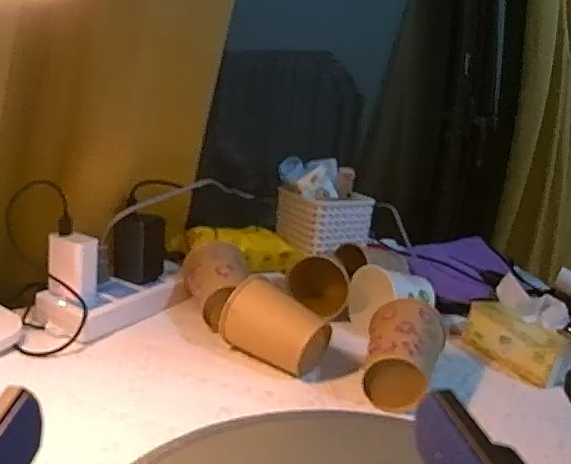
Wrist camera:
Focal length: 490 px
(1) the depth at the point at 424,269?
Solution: Its depth is about 65 centimetres.
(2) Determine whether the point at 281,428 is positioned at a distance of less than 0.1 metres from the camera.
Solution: no
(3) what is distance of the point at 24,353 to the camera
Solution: 36 centimetres or so.
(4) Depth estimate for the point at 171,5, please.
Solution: That's 44 centimetres.
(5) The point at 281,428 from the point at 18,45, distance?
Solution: I'd say 39 centimetres.
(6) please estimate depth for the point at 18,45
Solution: Maybe 36 centimetres.
